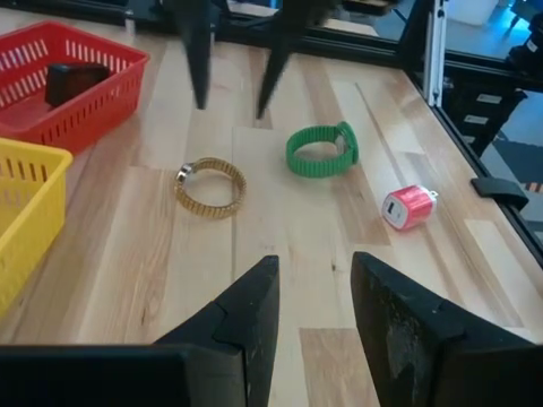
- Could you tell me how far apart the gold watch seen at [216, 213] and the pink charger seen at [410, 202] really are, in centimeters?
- Around 16.0cm.
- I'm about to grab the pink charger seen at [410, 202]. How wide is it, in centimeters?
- Probably around 3.4cm.
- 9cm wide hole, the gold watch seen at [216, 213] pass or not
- yes
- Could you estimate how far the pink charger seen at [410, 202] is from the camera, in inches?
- It's roughly 12.1in from the lens.
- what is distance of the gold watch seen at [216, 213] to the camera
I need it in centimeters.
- It's roughly 28.8cm from the lens.
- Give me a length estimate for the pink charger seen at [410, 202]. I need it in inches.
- Roughly 1.9in.
